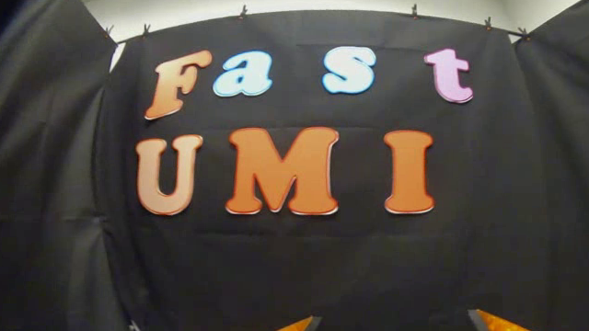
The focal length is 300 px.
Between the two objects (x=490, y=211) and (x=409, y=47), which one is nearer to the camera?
(x=490, y=211)

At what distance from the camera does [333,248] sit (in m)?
0.99

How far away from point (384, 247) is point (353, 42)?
101.9 centimetres

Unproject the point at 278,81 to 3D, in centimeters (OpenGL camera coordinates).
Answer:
(-8.6, 39.8, -122.4)

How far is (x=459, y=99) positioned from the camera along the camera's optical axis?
1115mm

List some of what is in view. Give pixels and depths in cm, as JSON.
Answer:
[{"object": "black cloth wall", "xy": [366, 269], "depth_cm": 95.6}]

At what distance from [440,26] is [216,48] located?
110.2cm

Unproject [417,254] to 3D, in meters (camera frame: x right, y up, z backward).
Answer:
(0.418, -0.358, -0.946)

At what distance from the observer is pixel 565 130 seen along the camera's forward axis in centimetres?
85.9

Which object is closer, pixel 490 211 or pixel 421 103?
pixel 490 211

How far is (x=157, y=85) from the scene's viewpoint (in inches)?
52.20

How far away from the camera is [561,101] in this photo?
2.889ft

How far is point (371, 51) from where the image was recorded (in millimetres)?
1230

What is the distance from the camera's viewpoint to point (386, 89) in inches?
45.62

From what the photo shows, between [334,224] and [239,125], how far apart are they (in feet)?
1.87

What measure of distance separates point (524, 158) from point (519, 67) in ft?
1.91

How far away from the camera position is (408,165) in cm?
105.1
